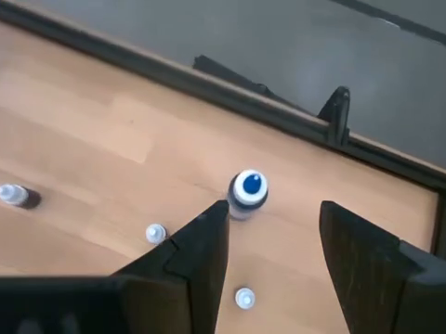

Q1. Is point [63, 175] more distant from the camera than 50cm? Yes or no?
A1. no

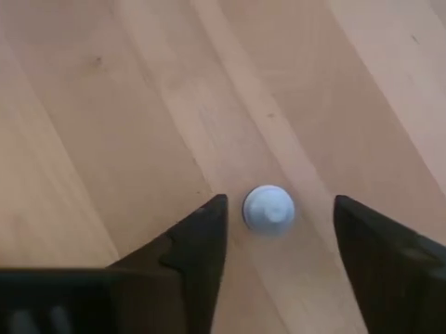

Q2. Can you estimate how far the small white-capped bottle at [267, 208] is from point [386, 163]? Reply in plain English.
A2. The segment joining point [386, 163] and the small white-capped bottle at [267, 208] has a length of 6.1cm.

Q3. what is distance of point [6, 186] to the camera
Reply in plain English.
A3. Looking through the camera, point [6, 186] is about 13.7cm away.

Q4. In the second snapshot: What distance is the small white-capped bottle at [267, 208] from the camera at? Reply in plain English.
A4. The distance between the lens and the small white-capped bottle at [267, 208] is 12.3cm.

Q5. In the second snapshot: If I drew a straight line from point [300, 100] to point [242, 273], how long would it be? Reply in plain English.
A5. Taking depth into account, point [300, 100] and point [242, 273] are 8.2cm apart.

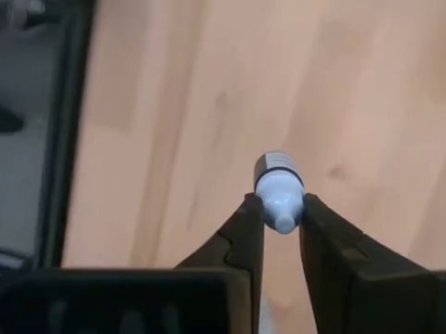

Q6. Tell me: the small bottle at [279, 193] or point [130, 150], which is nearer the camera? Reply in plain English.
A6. Comparing the small bottle at [279, 193] and point [130, 150], the smaller distance from the camera belongs to the small bottle at [279, 193].

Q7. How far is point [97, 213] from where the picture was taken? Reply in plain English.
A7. Point [97, 213] sits 30.0cm from the camera.

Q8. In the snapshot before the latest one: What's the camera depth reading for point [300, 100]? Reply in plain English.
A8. Point [300, 100] lies at roughly 13.8cm from the camera.

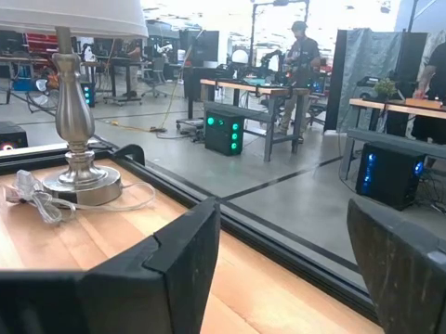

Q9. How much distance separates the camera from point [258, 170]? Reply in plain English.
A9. Point [258, 170] sits 338.0cm from the camera.

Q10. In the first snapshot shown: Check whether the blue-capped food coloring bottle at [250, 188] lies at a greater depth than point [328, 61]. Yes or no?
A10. no

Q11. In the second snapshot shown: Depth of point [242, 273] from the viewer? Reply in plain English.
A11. Point [242, 273] lies at roughly 12.8cm from the camera.

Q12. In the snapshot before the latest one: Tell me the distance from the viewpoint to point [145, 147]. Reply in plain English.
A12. Seen from the camera, point [145, 147] lies at a depth of 28.1cm.

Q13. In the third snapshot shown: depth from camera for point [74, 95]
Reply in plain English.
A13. Point [74, 95] appears at a camera distance of 28.3cm.

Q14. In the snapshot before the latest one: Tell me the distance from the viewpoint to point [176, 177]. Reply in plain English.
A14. The depth of point [176, 177] is 28.3cm.

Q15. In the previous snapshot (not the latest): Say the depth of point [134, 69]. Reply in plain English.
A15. Seen from the camera, point [134, 69] lies at a depth of 27.0cm.

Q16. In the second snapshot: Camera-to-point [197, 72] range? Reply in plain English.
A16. Measured from the camera, point [197, 72] is 14.2cm away.

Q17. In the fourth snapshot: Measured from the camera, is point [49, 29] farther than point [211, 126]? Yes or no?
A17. no

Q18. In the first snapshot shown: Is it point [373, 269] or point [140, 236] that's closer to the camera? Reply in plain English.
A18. Between point [140, 236] and point [373, 269], the nearer to the camera turns out to be point [373, 269].

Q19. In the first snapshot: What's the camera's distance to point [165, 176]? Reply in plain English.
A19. Point [165, 176] is at a depth of 34.0cm.

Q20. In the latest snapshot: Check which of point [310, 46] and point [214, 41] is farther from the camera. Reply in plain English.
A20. Of point [310, 46] and point [214, 41], the more distant from the viewpoint is point [214, 41].

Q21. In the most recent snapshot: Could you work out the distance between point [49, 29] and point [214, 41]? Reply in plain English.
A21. The distance separating point [49, 29] and point [214, 41] is roughly 457.7cm.

